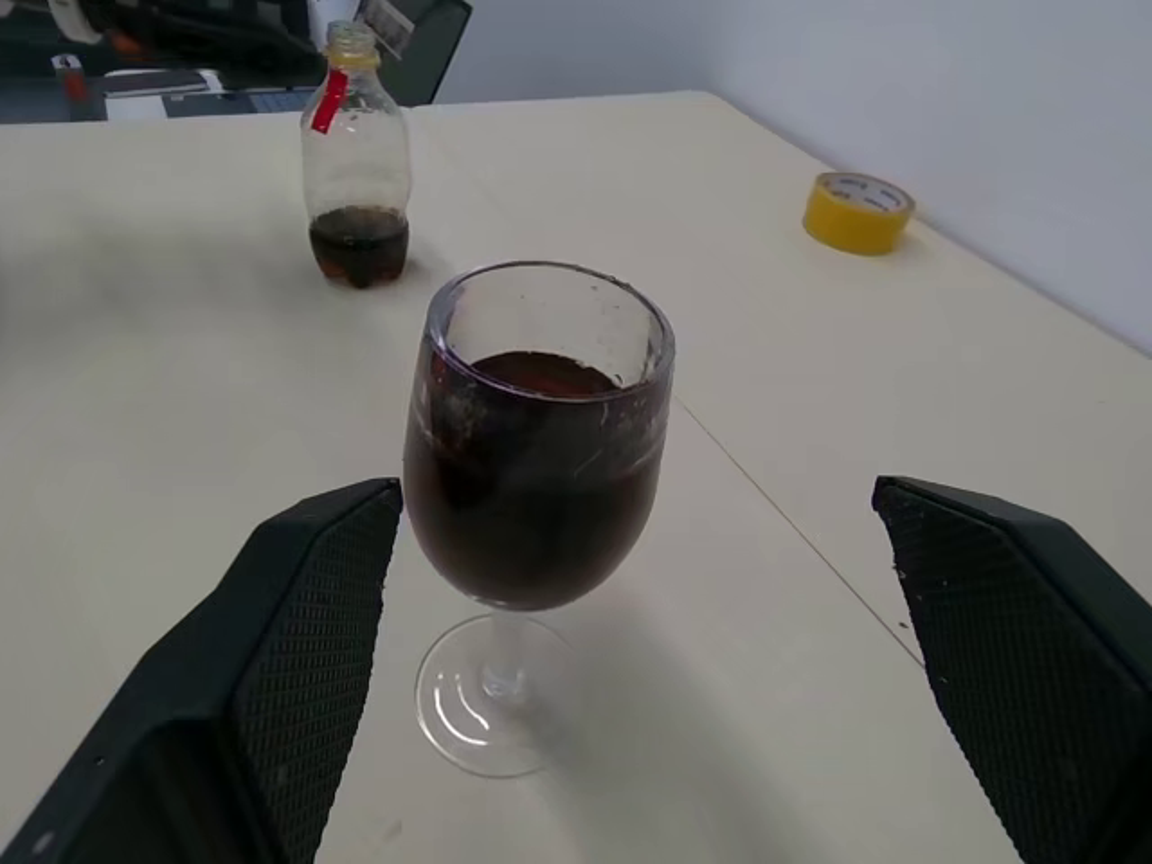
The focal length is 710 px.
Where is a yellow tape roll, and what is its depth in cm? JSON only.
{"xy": [857, 215], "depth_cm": 60.2}
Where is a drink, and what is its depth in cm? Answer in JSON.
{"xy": [357, 242], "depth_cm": 43.4}
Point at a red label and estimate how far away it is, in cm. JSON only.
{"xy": [337, 80], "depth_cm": 38.1}
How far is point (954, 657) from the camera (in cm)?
8.3
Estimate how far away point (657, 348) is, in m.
0.17
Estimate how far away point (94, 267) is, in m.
0.43
